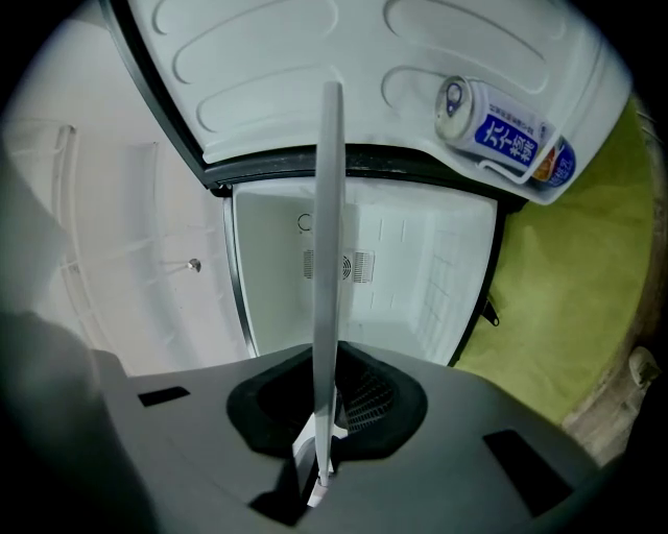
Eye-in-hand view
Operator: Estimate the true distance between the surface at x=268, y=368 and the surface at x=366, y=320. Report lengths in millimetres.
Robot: 461 mm.
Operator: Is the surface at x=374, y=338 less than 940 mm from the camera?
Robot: Yes.
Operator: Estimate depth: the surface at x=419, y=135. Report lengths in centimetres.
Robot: 9.9 cm.
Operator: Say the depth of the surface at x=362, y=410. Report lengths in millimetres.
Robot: 74 mm.
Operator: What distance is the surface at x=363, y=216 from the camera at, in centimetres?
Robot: 40.6 cm.
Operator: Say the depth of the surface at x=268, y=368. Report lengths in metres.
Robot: 0.068 m.
